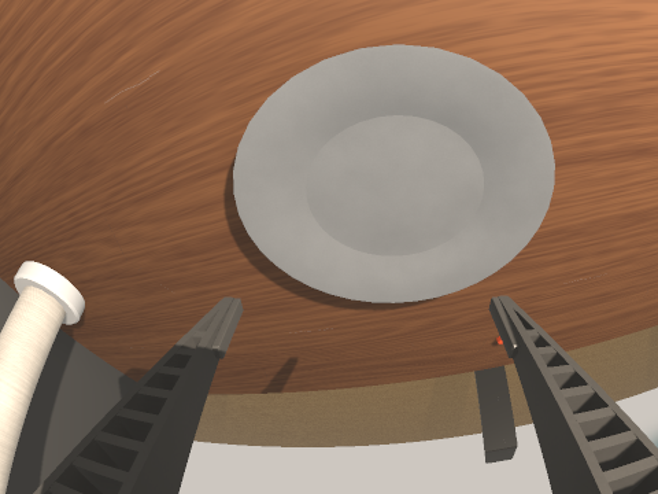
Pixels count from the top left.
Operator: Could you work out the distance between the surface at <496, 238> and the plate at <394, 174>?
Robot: 3.1 inches
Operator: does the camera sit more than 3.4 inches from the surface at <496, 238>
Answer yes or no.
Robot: yes
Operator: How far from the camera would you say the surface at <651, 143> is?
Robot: 6.2 inches
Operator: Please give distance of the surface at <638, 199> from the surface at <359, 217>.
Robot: 7.8 inches
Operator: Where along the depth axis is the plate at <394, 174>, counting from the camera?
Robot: 7.7 inches
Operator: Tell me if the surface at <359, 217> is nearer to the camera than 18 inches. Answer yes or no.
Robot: yes
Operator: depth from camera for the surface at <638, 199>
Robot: 7.4 inches
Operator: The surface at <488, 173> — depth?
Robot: 7.3 inches
